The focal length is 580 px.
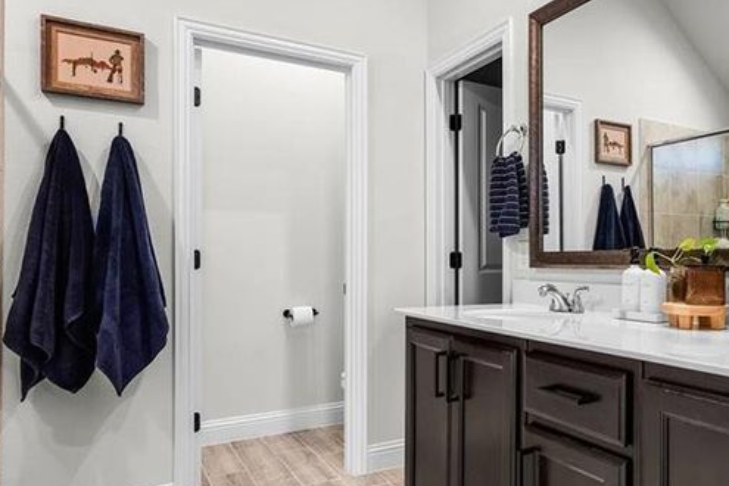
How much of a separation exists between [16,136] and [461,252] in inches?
76.8

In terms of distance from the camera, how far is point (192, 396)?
2744 millimetres

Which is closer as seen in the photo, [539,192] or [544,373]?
[544,373]

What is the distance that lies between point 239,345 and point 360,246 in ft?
3.71

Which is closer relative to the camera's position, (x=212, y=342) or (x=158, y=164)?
(x=158, y=164)

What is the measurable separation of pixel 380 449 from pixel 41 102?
2.14m

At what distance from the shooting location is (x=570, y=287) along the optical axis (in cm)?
214

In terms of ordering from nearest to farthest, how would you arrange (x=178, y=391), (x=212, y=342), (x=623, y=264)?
(x=623, y=264), (x=178, y=391), (x=212, y=342)

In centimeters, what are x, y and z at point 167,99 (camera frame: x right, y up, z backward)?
(-81, 62, -273)

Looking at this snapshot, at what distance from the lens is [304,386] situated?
3820 mm

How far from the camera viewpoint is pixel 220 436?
363cm

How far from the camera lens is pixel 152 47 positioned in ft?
8.94

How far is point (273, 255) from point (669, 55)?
8.66 feet

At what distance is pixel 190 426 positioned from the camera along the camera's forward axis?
2723 mm

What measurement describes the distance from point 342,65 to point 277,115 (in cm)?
87

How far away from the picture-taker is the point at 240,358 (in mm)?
3673

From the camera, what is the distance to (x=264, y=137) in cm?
376

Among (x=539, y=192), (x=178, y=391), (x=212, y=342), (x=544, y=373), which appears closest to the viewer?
(x=544, y=373)

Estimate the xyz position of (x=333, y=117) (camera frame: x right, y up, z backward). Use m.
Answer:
(-0.17, 0.82, -3.92)

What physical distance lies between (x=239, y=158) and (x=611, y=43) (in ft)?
7.83

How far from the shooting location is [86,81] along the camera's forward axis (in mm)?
2585

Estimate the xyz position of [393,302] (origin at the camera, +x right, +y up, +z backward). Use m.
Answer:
(0.17, -0.31, -3.09)
